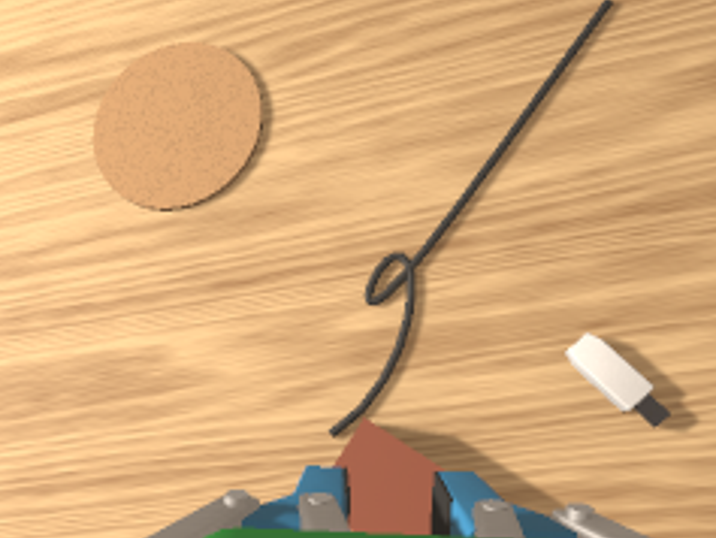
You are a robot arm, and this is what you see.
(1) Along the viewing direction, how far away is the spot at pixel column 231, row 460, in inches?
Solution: 11.9 inches
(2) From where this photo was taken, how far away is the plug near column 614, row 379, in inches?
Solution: 11.1 inches
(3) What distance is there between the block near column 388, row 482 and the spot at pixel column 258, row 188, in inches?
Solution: 6.6 inches
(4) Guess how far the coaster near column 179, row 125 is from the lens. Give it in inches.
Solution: 14.2 inches
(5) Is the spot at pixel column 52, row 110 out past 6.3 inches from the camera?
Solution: Yep
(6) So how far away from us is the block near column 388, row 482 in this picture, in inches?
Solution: 10.4 inches
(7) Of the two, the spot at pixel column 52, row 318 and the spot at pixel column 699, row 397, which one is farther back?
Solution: The spot at pixel column 52, row 318
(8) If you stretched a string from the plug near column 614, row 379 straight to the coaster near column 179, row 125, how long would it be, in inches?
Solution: 10.0 inches
